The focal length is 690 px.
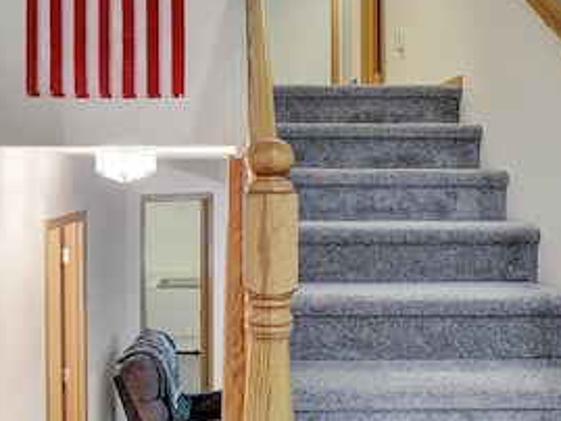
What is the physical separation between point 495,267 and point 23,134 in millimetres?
1734

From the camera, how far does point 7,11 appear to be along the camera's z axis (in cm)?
244

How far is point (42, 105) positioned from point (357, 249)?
1264 mm

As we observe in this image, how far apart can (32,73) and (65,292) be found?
2.11m

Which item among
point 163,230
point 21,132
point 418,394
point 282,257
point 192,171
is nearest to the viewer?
point 282,257

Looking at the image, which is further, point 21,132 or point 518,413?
point 21,132

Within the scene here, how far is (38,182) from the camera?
10.8 ft

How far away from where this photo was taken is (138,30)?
2502mm

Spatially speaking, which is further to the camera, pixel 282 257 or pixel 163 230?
pixel 163 230

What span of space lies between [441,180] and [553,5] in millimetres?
762

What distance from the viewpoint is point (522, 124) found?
8.19 feet

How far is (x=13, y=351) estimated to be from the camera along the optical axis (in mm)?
2967

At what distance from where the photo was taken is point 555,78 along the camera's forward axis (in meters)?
2.23

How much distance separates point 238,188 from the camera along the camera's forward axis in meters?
1.65

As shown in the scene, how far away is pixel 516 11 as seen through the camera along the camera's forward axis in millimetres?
2555

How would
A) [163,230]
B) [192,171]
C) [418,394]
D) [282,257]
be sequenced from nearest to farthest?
[282,257] → [418,394] → [192,171] → [163,230]

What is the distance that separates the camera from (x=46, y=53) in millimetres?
2457

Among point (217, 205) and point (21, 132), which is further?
point (217, 205)

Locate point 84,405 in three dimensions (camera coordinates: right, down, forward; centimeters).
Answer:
(-128, 126, 445)

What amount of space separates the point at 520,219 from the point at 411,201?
38 centimetres

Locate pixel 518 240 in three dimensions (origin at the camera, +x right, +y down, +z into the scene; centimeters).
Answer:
(77, 9, 234)

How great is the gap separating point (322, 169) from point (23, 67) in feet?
3.90

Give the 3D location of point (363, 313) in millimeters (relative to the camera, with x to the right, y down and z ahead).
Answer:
(235, 294, 2037)
